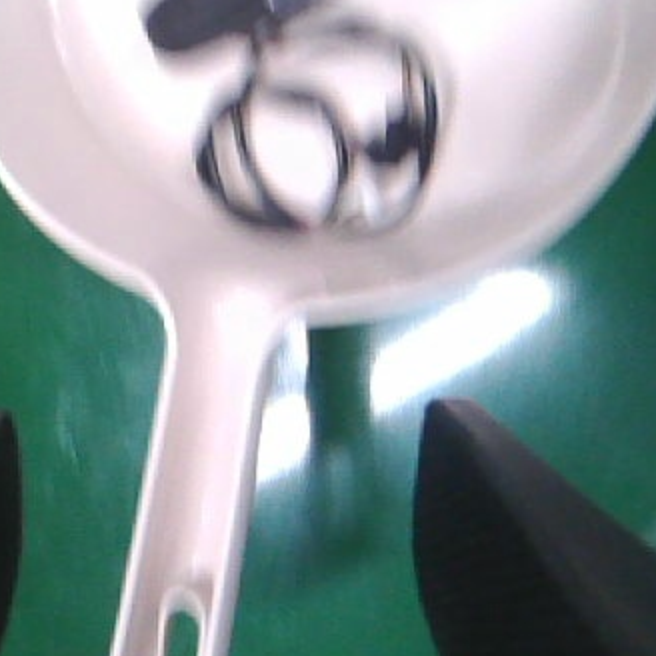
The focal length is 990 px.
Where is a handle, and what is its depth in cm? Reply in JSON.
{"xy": [199, 473], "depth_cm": 26.6}
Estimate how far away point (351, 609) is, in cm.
32.6
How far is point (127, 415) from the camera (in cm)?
35.6
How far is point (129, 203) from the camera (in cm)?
31.7
